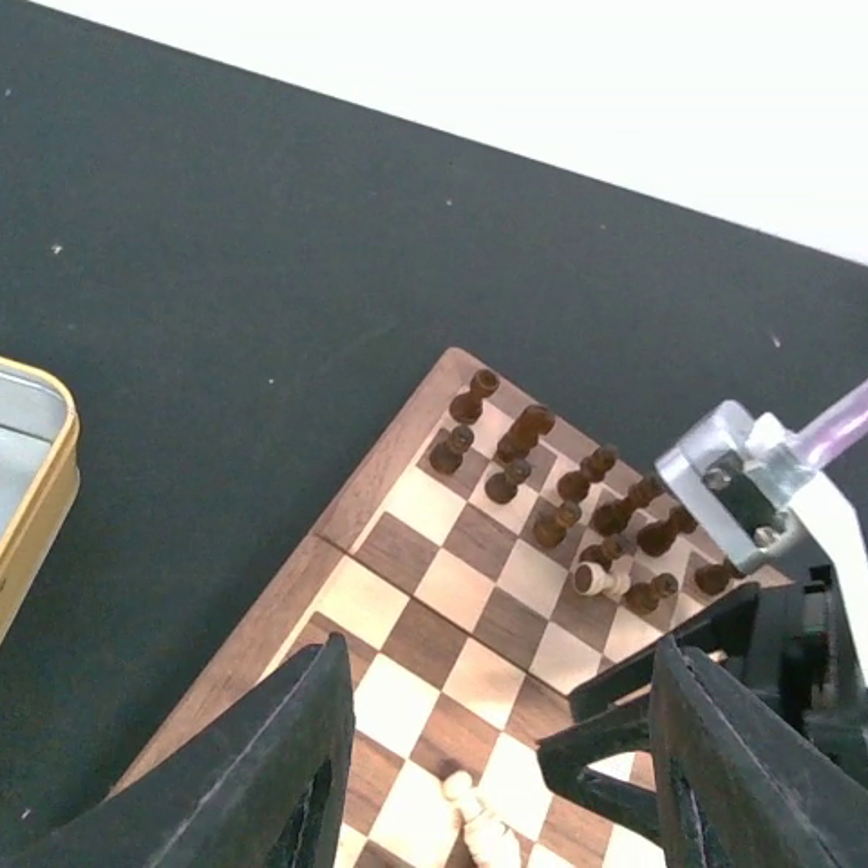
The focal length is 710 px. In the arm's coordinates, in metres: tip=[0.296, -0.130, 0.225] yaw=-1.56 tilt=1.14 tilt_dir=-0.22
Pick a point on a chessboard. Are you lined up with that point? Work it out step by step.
Chessboard: at (467, 628)
Going straight down, the gripper lands at: (236, 850)
Offset right in the picture ≈ 0.074 m
Offset up in the picture ≈ 0.087 m
Picture right, in the arm's axes = (cos(yaw), sin(yaw)) = (cos(-1.56), sin(-1.56)) = (0.011, -1.000)
Picture up, in the arm's axes = (-sin(yaw), cos(yaw)) = (1.000, 0.011)
Move = offset right × picture right + offset up × picture up = 0.074 × (0.011, -1.000) + 0.087 × (1.000, 0.011) = (0.088, -0.073) m
Goal = tip + move = (0.296, -0.130) + (0.088, -0.073) = (0.384, -0.203) m
Length of the move = √(0.088² + (-0.073)²) = 0.114 m
Lined up (within 0.02 m)? 0.114 ≥ 0.02, so no
